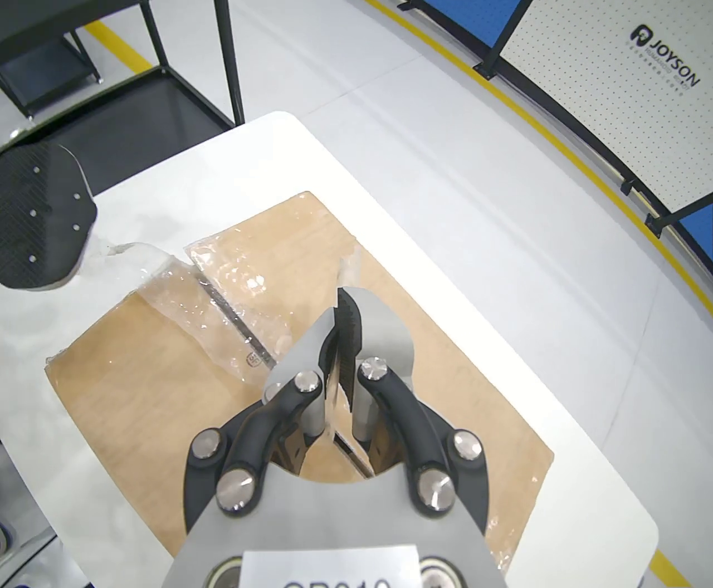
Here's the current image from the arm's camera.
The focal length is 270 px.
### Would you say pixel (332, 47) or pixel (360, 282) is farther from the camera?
pixel (332, 47)

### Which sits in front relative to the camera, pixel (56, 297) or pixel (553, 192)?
pixel (56, 297)

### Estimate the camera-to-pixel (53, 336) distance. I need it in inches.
12.4

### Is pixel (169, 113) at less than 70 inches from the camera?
Yes.

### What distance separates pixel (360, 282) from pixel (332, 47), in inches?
73.1

